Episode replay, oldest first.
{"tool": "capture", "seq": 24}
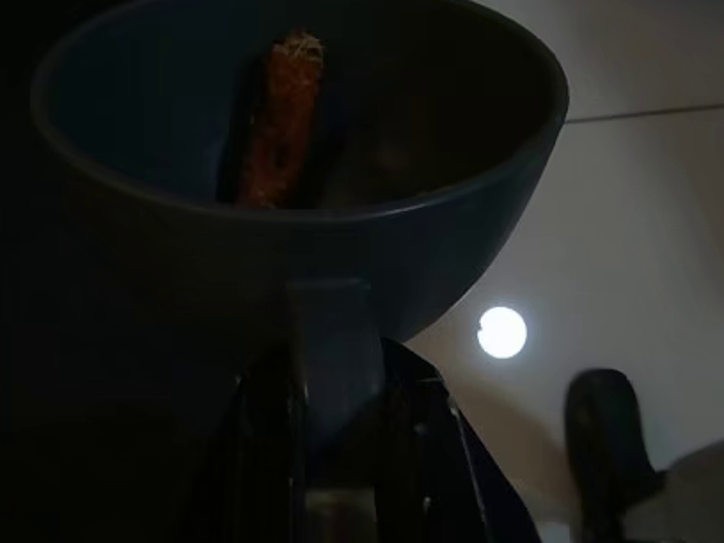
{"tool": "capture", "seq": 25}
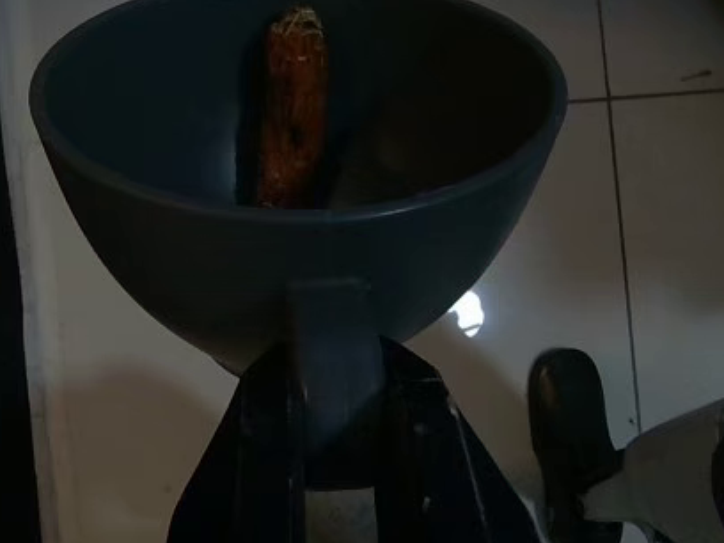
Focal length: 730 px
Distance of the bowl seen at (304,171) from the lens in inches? 7.3
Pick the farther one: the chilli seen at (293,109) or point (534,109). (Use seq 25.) chilli seen at (293,109)
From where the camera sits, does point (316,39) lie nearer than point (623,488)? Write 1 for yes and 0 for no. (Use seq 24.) 1
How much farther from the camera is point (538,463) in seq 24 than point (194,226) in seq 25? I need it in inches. 22.0
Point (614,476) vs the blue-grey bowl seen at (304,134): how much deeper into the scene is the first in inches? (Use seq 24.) 17.7
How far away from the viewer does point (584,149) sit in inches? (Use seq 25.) 28.5
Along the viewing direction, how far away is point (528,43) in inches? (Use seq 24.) 6.1
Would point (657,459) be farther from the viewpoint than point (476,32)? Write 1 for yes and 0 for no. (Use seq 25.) 1
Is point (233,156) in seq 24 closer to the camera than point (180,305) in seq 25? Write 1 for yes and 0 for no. 0
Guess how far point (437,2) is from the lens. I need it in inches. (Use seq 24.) 7.1
